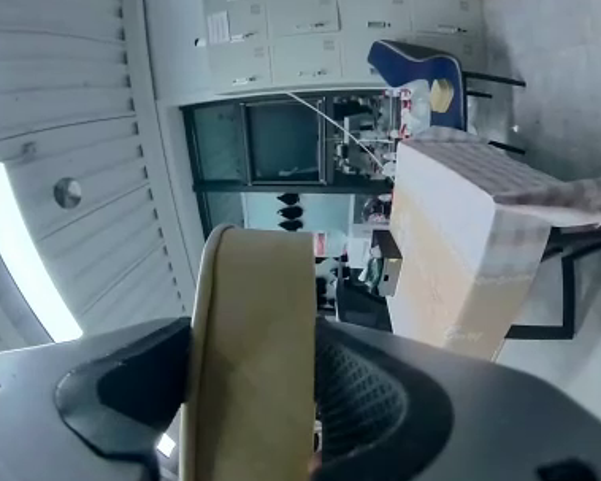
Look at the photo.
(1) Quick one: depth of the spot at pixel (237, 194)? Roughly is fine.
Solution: about 11 feet
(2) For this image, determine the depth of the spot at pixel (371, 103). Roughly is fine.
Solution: about 8 feet
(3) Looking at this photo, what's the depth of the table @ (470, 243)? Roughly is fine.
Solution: about 2 feet
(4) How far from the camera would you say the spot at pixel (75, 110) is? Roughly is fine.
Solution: about 5 feet
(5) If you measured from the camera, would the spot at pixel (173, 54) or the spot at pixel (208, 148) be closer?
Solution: the spot at pixel (173, 54)
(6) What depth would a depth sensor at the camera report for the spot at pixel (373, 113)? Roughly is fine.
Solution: about 9 feet
